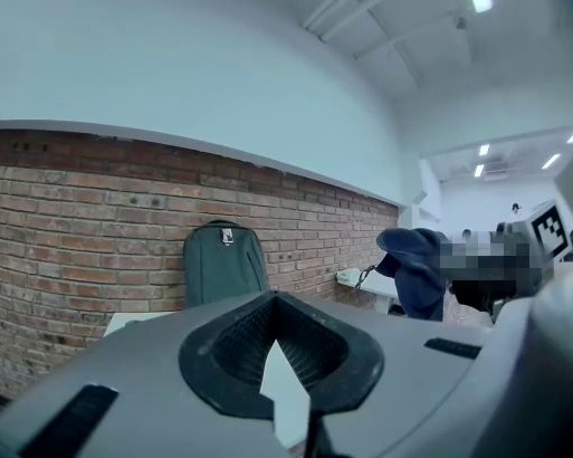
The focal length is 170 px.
In camera coordinates, the spot at pixel 387,248 has a depth of 0.24 metres.
The straight-line distance between the spot at pixel 304,158 and the spot at pixel 406,171 is 1.92 metres.
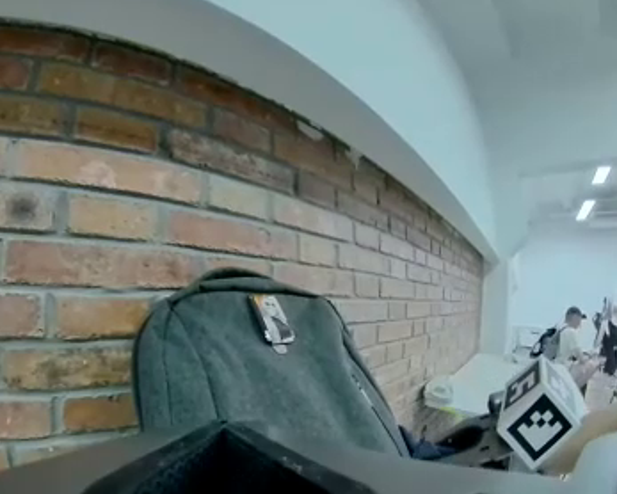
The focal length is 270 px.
In camera coordinates, the spot at pixel 208,377 has a depth of 0.20 metres.
The straight-line distance between the spot at pixel 376,434 and the spot at pixel 274,343 is 0.14 metres.
